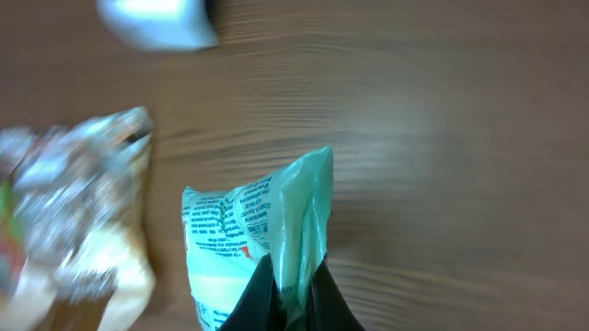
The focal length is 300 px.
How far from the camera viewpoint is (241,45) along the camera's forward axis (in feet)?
1.051

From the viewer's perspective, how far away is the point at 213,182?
0.312 m

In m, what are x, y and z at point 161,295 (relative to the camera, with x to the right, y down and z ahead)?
(-0.138, 0.139, 0.314)

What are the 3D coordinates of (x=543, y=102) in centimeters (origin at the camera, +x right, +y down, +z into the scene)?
(21.3, -5.2, 25.0)

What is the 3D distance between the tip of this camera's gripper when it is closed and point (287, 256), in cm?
2.4

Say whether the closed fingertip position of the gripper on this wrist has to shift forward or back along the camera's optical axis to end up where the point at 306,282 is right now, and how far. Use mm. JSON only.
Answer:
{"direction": "back", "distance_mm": 21}

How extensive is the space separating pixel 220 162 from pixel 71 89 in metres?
0.227

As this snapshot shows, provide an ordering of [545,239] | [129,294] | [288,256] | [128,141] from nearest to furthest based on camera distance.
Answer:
[288,256]
[545,239]
[129,294]
[128,141]

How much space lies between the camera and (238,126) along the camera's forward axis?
31.2cm

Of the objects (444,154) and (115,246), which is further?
(115,246)

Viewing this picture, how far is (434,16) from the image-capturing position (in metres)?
0.277

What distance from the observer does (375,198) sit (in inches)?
10.78

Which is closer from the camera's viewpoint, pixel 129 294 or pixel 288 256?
pixel 288 256

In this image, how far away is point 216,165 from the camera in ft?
1.028

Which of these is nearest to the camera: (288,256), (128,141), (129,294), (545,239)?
(288,256)

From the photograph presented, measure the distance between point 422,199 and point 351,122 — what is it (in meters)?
0.096

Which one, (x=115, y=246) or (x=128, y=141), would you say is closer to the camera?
(x=115, y=246)

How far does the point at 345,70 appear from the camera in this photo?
0.292 metres

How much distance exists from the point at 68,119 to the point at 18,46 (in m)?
0.139

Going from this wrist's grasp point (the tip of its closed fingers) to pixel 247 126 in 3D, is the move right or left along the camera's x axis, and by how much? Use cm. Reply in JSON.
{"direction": "left", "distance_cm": 4.6}

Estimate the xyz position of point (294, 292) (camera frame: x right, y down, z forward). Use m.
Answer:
(0.001, 0.031, 0.073)

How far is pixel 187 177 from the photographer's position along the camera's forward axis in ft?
1.050

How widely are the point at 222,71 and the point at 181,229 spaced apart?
175 millimetres

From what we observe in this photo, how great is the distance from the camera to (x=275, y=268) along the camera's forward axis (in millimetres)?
74

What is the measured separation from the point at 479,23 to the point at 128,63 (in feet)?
1.226

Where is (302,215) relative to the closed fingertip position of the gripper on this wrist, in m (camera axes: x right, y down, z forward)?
(0.003, -0.021, -0.015)

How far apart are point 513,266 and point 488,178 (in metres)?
0.074
